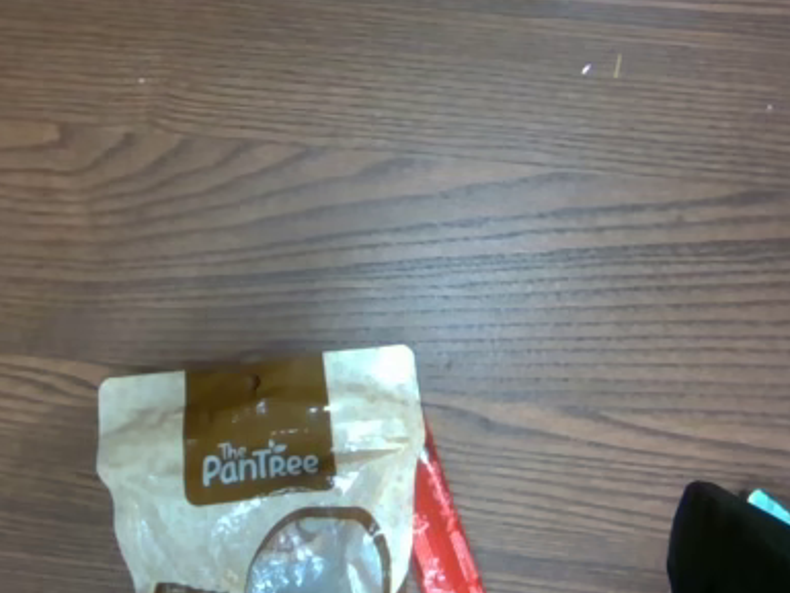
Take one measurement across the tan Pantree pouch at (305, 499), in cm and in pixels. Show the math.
Physical span ≈ 14.2 cm
Opposite edges: (113, 499), (411, 499)
Apparent span = 411 - 113 = 298 px
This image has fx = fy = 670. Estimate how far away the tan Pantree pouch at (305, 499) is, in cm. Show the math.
Distance = focal length · physical span / apparent span = 670 · 14.2 / 298 = 31.9 cm
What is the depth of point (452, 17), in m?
0.353
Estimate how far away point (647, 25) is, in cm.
34.9
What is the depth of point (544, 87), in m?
0.347
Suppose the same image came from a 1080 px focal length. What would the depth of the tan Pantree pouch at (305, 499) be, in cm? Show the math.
Distance = focal length · physical span / apparent span = 1080 · 14.2 / 298 = 51.5 cm
